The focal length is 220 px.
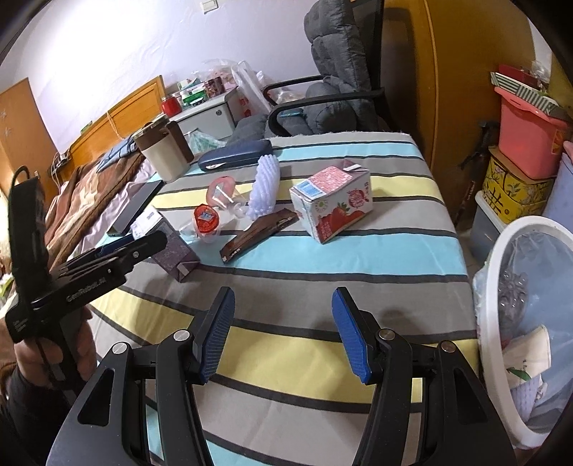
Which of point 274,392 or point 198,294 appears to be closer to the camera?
point 274,392

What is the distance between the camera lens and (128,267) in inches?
5.67

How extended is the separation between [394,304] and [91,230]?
0.881 meters

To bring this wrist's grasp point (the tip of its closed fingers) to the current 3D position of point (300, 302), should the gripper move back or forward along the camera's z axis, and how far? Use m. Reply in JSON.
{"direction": "forward", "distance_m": 0.045}

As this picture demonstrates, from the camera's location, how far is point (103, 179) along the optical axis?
2.574 ft

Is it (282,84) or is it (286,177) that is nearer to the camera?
(286,177)

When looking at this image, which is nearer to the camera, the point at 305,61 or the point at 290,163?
the point at 290,163

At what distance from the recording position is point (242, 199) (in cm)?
29.5

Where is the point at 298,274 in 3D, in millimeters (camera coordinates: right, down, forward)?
(16, 32, 193)

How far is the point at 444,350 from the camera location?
0.061 metres

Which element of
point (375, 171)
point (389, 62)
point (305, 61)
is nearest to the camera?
point (375, 171)

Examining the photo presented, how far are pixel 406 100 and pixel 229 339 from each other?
2.377 feet

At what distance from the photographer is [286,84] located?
75.1 cm

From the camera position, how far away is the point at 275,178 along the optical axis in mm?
269

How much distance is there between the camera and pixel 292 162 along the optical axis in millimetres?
331

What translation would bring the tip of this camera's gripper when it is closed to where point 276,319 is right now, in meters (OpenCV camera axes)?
(-0.004, 0.029, 0.040)

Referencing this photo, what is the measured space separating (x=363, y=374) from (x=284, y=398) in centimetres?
8.9

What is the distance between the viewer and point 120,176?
74.7 centimetres

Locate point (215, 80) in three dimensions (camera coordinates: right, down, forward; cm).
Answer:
(-28.3, -67.8, 74.3)

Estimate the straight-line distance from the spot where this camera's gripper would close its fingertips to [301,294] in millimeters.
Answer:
53

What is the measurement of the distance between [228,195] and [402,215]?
219mm

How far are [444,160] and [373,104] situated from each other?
28.8 centimetres

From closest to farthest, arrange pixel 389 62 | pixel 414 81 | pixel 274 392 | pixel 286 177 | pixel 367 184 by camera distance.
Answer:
pixel 274 392
pixel 367 184
pixel 286 177
pixel 414 81
pixel 389 62

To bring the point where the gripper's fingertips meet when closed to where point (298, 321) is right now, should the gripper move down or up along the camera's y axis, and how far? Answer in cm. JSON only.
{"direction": "down", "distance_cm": 2.9}

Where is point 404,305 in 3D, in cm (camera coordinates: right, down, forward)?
(9.6, 5.2, 14.6)

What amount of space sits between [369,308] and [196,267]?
0.181 m

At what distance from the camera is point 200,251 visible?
9.74 inches
